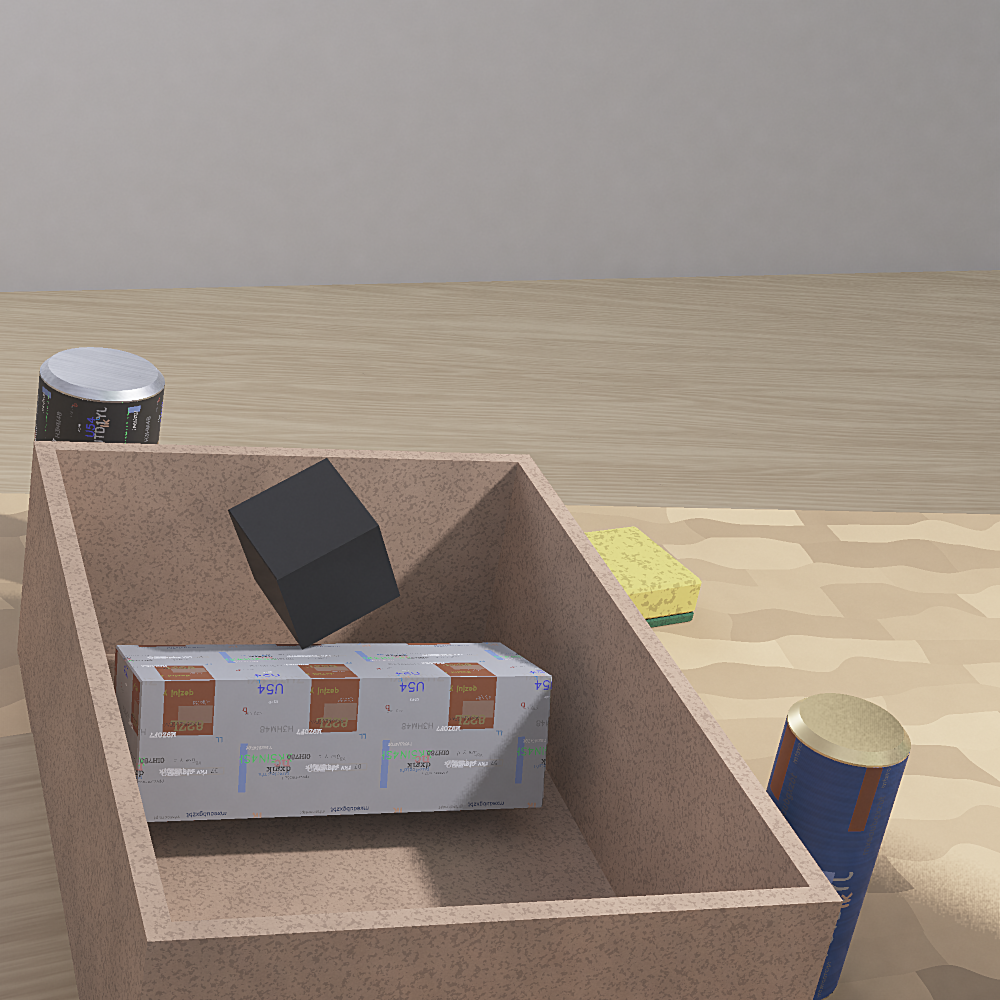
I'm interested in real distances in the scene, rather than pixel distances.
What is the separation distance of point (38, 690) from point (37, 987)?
0.585ft

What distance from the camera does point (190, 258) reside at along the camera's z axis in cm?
338.1

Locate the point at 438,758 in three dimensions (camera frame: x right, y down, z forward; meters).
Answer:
(-0.028, 0.119, 0.905)

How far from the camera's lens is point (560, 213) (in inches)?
146.35

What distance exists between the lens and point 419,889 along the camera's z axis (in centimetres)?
89.1

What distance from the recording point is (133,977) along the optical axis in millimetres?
672

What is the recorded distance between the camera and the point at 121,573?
100.5 cm

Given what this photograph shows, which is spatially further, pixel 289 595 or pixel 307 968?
pixel 289 595

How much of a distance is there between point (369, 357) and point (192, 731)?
242.4 cm

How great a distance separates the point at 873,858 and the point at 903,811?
19.3cm

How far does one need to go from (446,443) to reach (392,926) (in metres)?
2.339

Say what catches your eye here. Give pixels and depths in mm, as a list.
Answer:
- box (332, 728): 886 mm

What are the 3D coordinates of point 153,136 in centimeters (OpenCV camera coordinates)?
(-57.0, -59.8, 324.4)

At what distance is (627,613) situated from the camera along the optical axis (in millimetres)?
913

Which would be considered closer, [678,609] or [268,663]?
[268,663]

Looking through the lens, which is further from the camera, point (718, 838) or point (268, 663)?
point (268, 663)

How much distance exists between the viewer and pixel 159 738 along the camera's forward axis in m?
0.860

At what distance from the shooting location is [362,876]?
2.928 feet
